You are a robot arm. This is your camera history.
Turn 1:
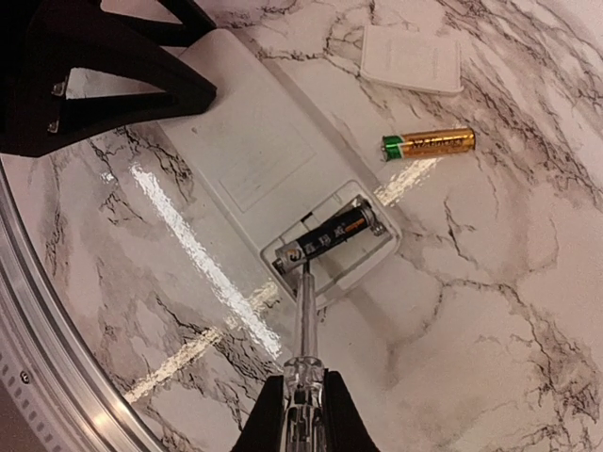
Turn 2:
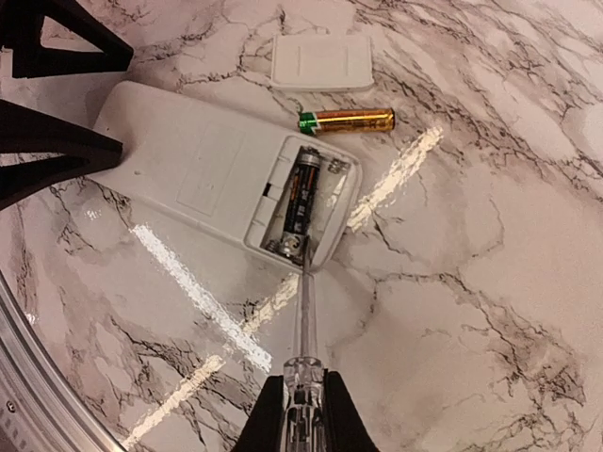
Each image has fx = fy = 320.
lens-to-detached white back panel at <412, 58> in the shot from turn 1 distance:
13.6 cm
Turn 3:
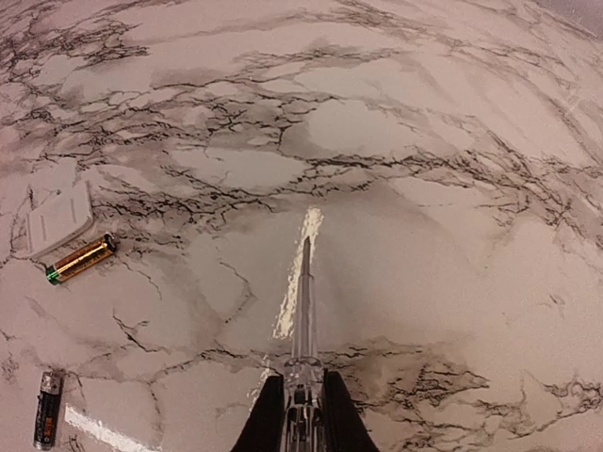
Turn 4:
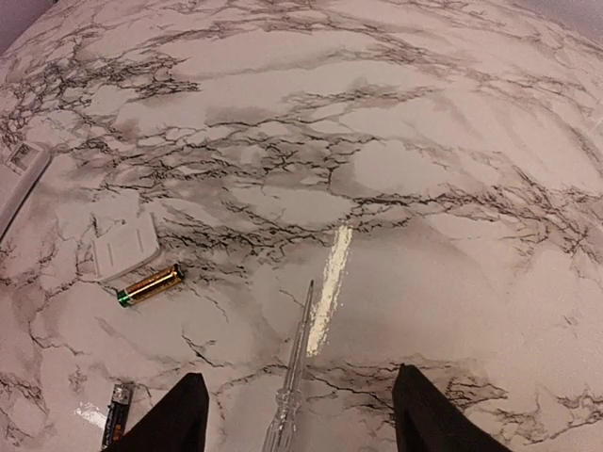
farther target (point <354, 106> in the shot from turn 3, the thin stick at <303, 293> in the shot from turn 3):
point <354, 106> in the shot from turn 3
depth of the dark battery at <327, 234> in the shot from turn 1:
12.2 cm
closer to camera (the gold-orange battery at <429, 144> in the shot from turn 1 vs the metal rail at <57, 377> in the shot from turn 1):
the gold-orange battery
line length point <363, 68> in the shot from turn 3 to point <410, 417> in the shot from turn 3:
21.0 cm
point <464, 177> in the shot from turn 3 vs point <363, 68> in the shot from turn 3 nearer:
point <464, 177> in the shot from turn 3
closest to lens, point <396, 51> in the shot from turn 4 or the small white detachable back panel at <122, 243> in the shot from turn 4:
the small white detachable back panel at <122, 243> in the shot from turn 4
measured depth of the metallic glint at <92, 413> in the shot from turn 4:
14.4 cm
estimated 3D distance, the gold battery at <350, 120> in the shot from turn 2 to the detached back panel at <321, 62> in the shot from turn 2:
3.7 cm
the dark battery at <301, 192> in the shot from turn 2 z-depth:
13.1 cm
